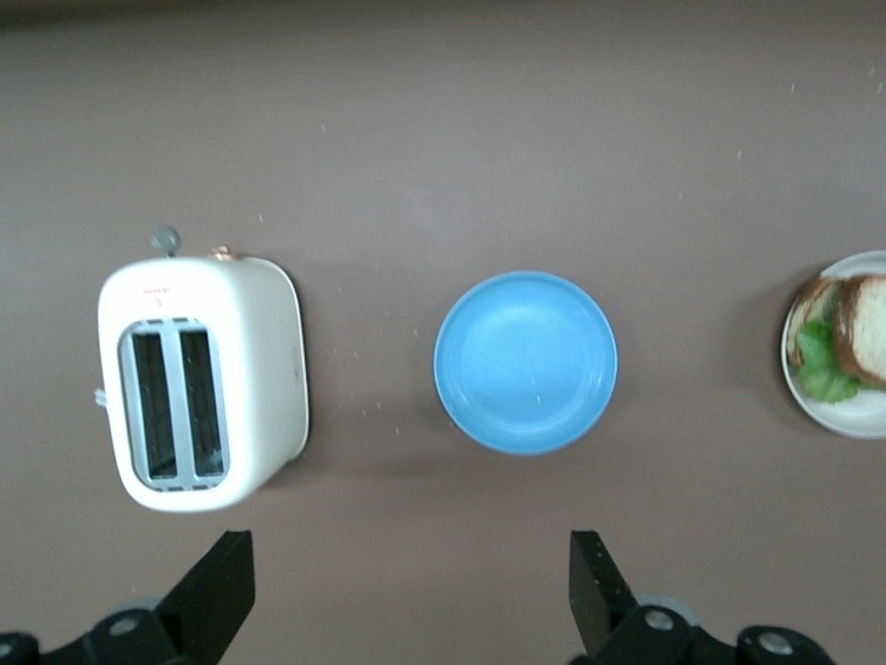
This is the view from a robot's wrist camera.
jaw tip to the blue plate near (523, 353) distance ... 17.6 in
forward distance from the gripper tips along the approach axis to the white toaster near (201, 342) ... 12.6 in
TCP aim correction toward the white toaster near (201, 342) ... left: 8.3 in / up: 1.2 in
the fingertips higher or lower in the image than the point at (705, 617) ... higher
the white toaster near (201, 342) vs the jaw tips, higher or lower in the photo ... higher
